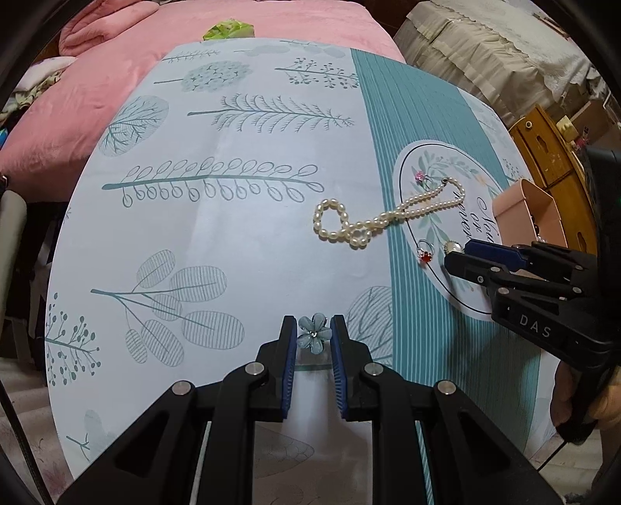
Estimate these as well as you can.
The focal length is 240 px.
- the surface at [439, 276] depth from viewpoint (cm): 17.1
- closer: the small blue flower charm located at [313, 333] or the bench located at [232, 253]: small blue flower charm
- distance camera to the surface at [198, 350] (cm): 12.8
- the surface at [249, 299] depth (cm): 14.2
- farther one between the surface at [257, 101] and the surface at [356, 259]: surface at [257, 101]
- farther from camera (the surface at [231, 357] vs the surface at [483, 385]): surface at [483, 385]
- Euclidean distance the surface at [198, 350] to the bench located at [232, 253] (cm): 6.6
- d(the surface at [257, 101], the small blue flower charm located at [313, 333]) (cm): 21.8
